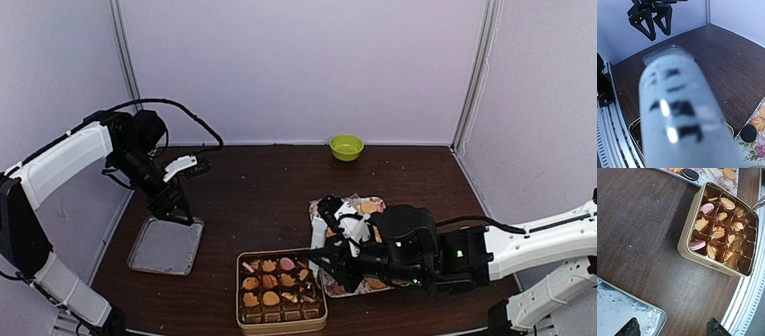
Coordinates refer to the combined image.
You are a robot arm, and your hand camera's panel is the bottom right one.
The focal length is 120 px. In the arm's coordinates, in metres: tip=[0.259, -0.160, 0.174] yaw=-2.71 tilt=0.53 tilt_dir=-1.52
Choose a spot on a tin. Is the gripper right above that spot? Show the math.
Tin: at (709, 262)
Spot straight below the gripper: (656, 290)
Error right in the image ≈ 0.101 m
Error up in the image ≈ 0.058 m
Image right, in the arm's axes = (cos(yaw), sin(yaw)) = (cos(-2.71), sin(-2.71)) = (-0.908, -0.418)
Image up, in the arm's axes = (-sin(yaw), cos(yaw)) = (0.418, -0.908)
Move = error right * image right + error up * image up = 0.101 * (-0.908, -0.418) + 0.058 * (0.418, -0.908) = (-0.067, -0.095) m
Goal = tip + move = (0.259, -0.160) + (-0.067, -0.095) = (0.192, -0.255) m
Length of the move = sqrt((-0.067)^2 + (-0.095)^2) = 0.116 m
Lined up (within 0.02 m)? 0.116 >= 0.02, so no
